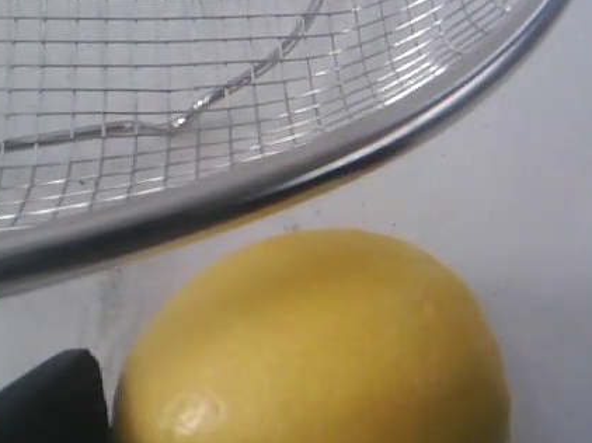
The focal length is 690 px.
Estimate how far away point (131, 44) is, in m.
0.165
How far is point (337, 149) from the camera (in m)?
0.094
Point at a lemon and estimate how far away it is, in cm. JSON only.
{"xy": [310, 422], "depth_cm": 9.3}
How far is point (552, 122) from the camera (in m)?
0.187
